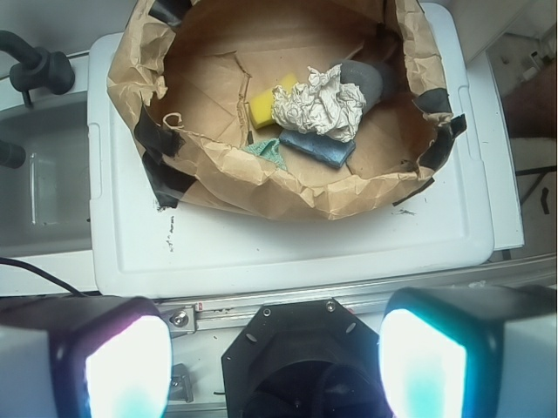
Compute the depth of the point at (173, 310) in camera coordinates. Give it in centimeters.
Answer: It's 28.2cm away.
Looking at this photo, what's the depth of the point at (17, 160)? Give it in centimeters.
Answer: It's about 31.2cm away.
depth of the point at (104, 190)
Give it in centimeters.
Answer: Estimated at 29.5cm.
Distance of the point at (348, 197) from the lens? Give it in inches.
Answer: It's 7.8in away.
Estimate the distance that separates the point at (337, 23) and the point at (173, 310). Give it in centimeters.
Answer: Best guess: 34.5cm.
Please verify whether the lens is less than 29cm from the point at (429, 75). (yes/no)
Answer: Yes
